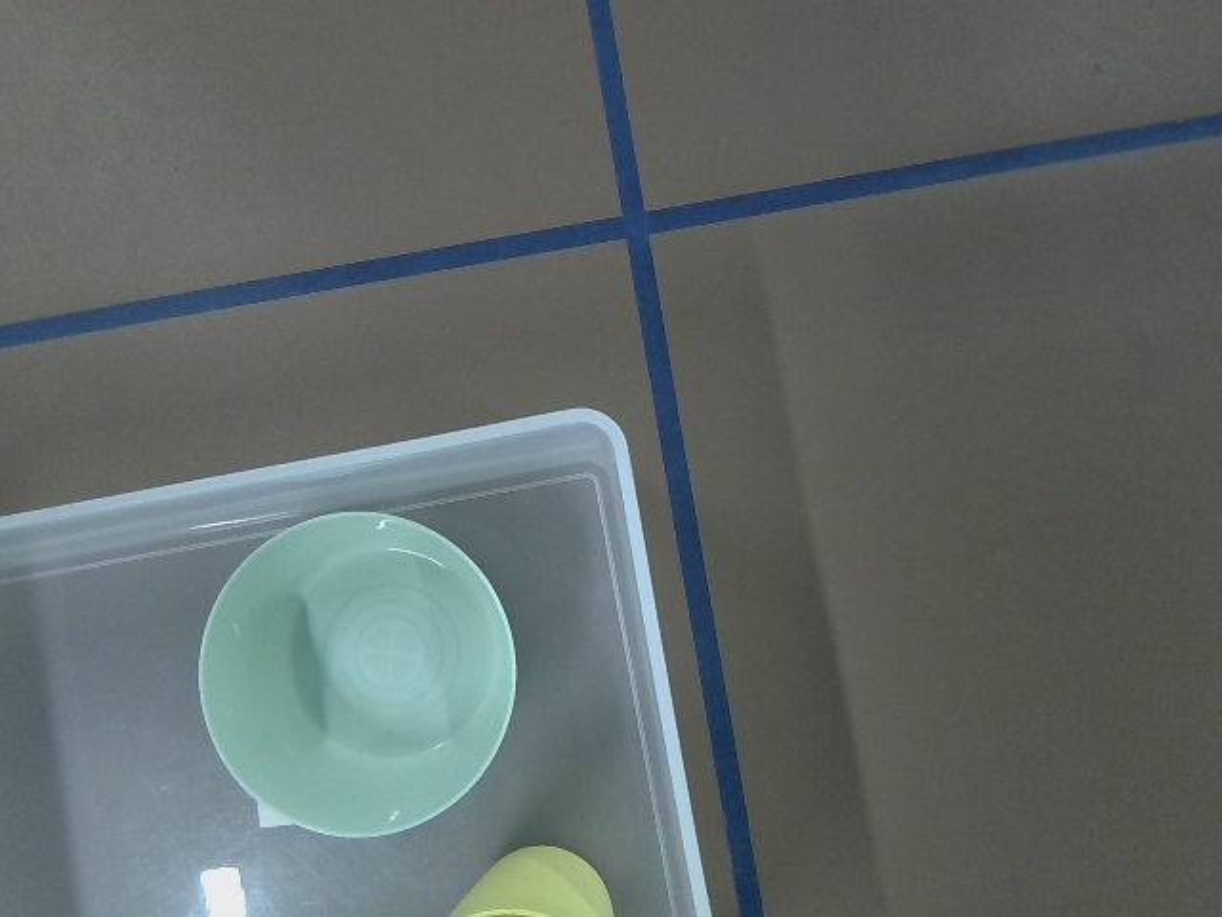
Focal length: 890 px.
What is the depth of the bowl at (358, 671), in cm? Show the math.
Real span: about 12.5 cm
Opposite edges: (358, 512), (358, 837)
Span in the image = 837 - 512 = 325 px
Distance = focal length * real span / span in the image = 890 * 12.5 / 325 = 34.2 cm
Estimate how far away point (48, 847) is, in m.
0.368
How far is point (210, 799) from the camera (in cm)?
36.8
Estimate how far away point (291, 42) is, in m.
0.386
